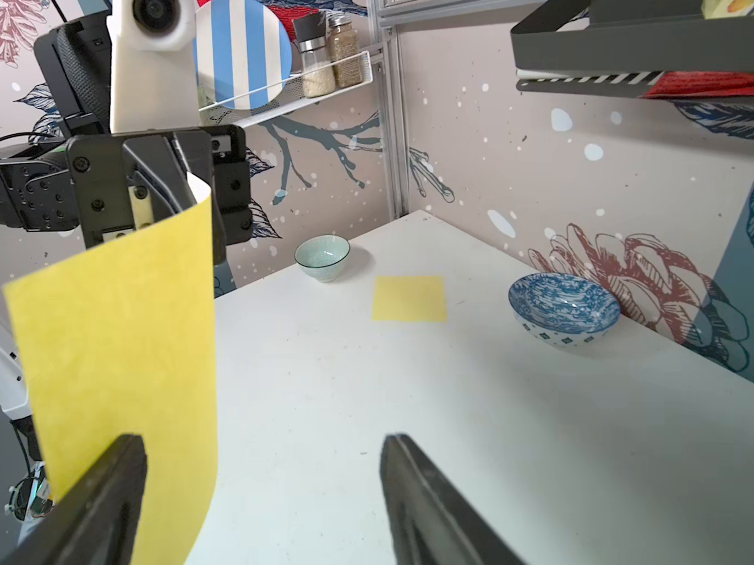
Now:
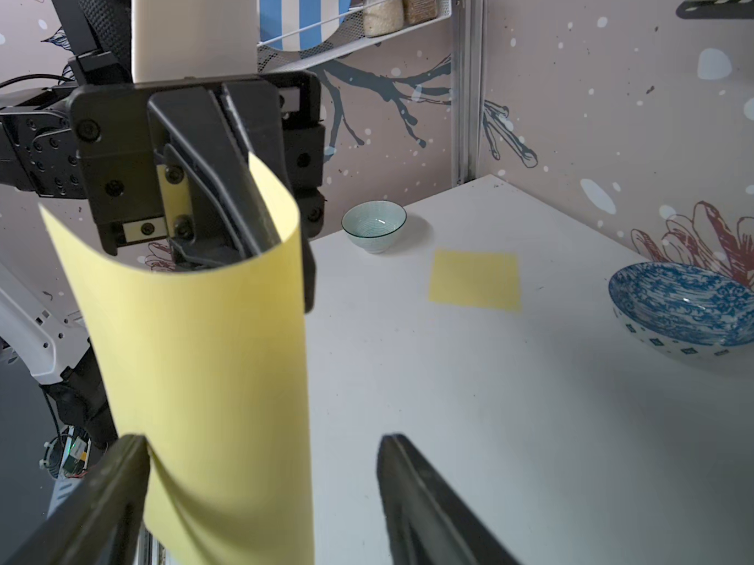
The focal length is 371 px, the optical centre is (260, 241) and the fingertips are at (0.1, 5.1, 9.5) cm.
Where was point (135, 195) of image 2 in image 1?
[113, 210]
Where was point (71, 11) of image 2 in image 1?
[62, 87]
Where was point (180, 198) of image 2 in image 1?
[145, 210]
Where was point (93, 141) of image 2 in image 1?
[84, 171]
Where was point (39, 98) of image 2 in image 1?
[29, 151]
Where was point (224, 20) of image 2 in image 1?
[173, 94]
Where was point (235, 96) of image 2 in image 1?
[181, 140]
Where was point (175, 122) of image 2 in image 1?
[141, 156]
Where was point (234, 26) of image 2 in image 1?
[180, 98]
